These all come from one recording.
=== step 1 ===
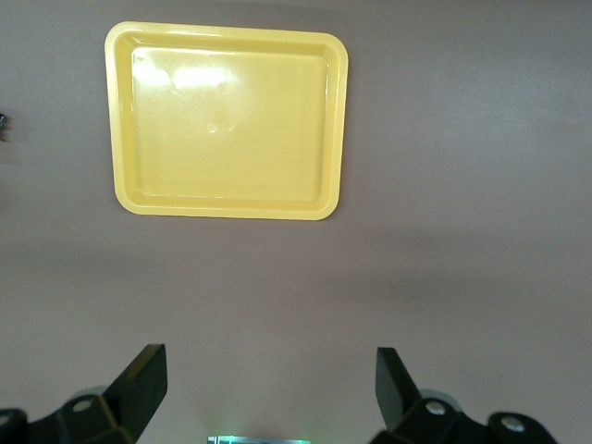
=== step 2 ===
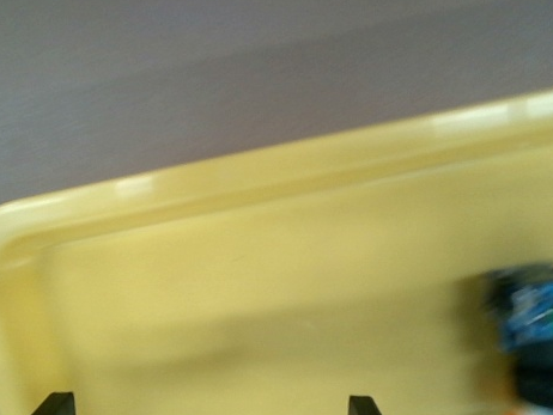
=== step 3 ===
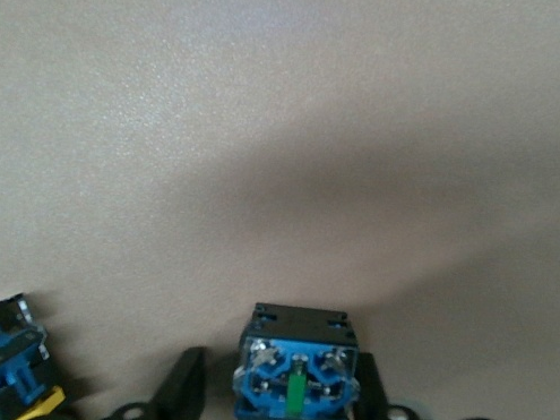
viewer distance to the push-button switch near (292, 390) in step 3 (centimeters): 12.3
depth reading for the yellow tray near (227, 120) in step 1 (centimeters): 54.0
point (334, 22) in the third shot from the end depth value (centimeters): 51.5
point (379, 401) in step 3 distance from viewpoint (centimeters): 12.1
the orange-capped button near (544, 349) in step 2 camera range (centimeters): 20.2
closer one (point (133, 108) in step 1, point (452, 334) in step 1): point (133, 108) in step 1
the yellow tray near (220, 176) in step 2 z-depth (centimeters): 18.3
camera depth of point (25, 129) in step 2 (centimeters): 20.2
